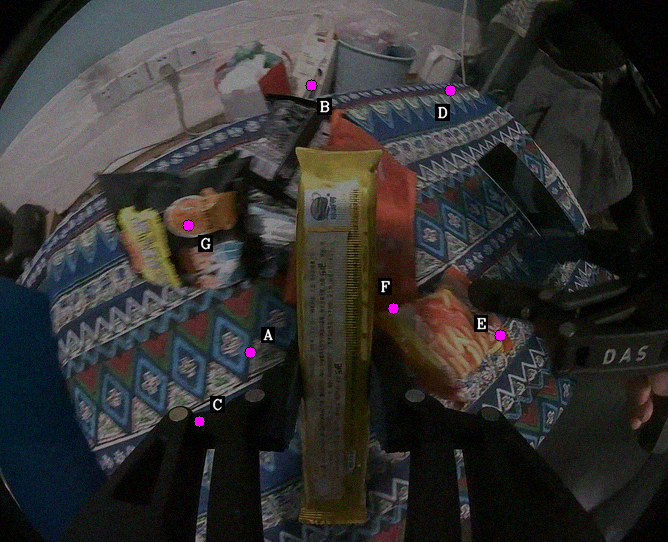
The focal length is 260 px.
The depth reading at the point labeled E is 5.6 inches.
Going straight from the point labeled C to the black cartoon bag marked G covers 3.6 inches.
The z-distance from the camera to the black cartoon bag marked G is 4.4 inches.
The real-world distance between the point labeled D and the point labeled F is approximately 12.7 inches.
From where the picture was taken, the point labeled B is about 22.6 inches away.
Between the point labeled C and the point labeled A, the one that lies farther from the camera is the point labeled A.
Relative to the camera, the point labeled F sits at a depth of 5.8 inches.
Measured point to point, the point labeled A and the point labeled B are 28.8 inches apart.
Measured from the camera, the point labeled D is 9.9 inches away.
